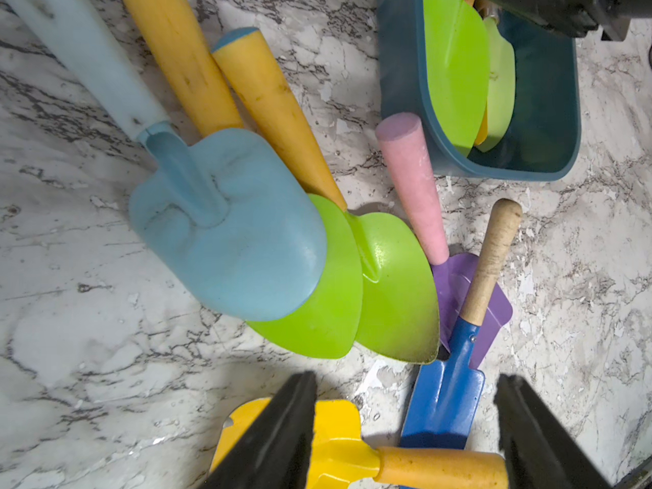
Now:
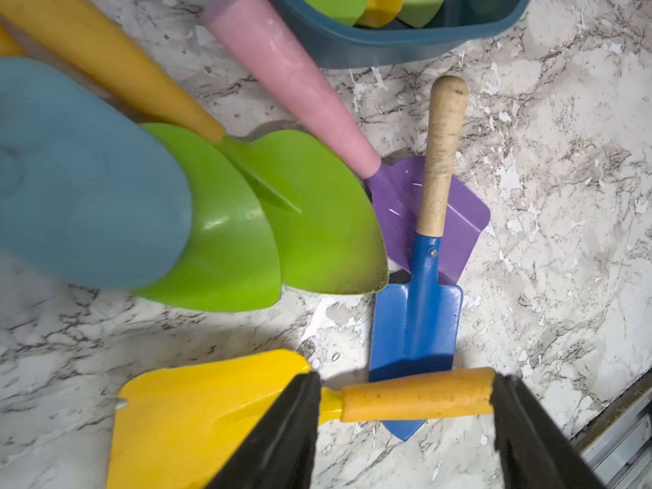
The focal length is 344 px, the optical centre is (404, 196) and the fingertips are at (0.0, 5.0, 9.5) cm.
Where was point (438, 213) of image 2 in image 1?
[483, 306]
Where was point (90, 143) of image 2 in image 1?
[279, 203]
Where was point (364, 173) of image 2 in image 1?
[436, 261]
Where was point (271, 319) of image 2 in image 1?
[336, 370]
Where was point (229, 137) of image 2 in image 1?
[347, 210]
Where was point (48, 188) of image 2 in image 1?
[239, 229]
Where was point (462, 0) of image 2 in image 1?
[517, 140]
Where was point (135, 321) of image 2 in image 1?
[239, 349]
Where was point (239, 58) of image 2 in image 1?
[392, 164]
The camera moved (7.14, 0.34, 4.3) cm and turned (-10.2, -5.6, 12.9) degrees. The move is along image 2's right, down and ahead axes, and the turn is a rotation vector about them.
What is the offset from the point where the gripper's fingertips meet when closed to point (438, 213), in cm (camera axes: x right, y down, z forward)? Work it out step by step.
Match in image 1: (483, 306)
Lens distortion: small
Without the rotation = (483, 306) rotated by (10.2, 5.6, -12.9) degrees = (532, 220)
Shift in x = 532 - 438 = 94 px
Pixels from centre = 532 - 404 = 128 px
Depth = (focal length * move right - pixels from centre * move ahead) / shift = (344 * 7.14 - 128 * 4.3) / 94 = (2456.16 - 550.4) / 94 = 1905.76 / 94 = 20.3 cm
Right of the camera = (x - centre x) * depth / focal length = (438 - 404) * 20.3 / 344 = 2.0 cm
Down from the camera = (y - centre y) * depth / focal length = (213 - 196) * 20.3 / 344 = 1.0 cm
Offset = (right, down, depth) - fingertips = (2.0, 1.0, 20.3) - (0.0, 5.0, 9.5) = (2.0, -4.0, 10.8) cm
If I closed now, would that point be between the fingertips? no
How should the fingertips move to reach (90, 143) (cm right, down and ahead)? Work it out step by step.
Match in image 1: (279, 203)
Lens distortion: small
Without the rotation = (279, 203) rotated by (10.2, 5.6, -12.9) degrees = (313, 166)
Shift in x = 313 - 90 = 223 px
Pixels from centre = 313 - 404 = -91 px
Depth = (focal length * move right - pixels from centre * move ahead) / shift = (344 * 7.14 - (-91) * 4.3) / 223 = (2456.16 - (-391.3)) / 223 = 2847.46 / 223 = 12.8 cm
Right of the camera: about -11.7 cm
Down from the camera: about -1.8 cm
Offset = (right, down, depth) - fingertips = (-11.7, -1.8, 12.8) - (0.0, 5.0, 9.5) = (-11.7, -6.8, 3.3) cm
If I closed now, would that point be between the fingertips? no
